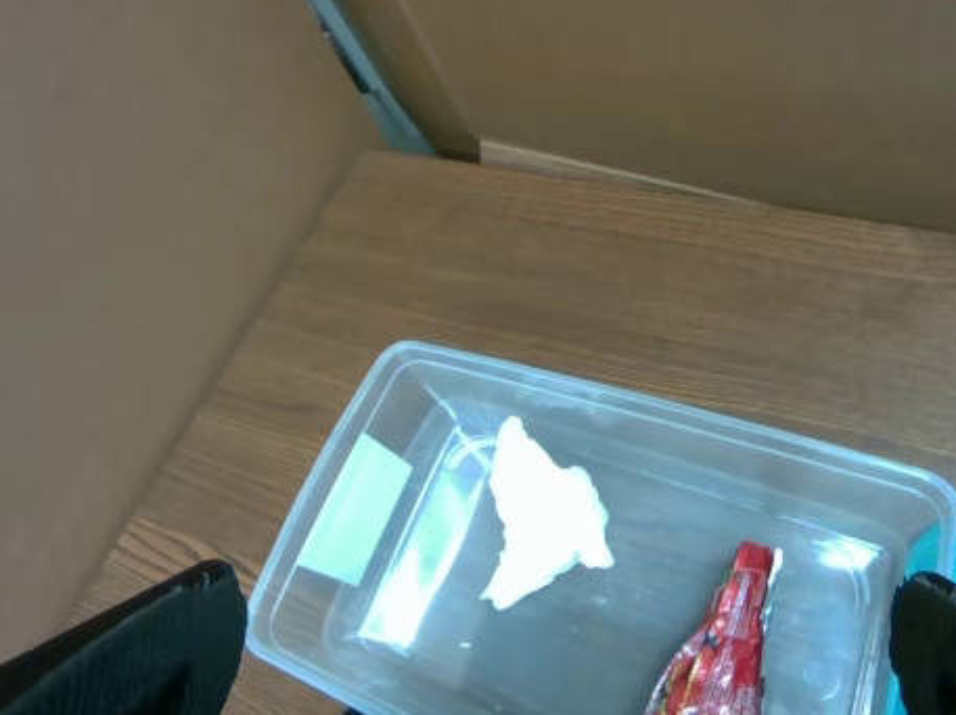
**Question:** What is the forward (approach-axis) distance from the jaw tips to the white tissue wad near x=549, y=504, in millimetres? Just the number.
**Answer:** 246

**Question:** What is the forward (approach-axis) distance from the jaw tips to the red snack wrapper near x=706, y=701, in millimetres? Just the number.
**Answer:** 162

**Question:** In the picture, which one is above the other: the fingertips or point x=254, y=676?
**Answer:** the fingertips

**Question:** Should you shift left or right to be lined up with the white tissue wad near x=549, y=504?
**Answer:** left

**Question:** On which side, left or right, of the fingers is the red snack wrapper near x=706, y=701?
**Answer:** right

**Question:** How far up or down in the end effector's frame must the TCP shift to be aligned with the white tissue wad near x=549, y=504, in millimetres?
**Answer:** 176 down

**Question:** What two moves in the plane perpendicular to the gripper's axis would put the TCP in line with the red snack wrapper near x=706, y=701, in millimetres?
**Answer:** 69 right; 235 down

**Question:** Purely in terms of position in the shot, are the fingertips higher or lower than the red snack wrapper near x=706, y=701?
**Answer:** higher

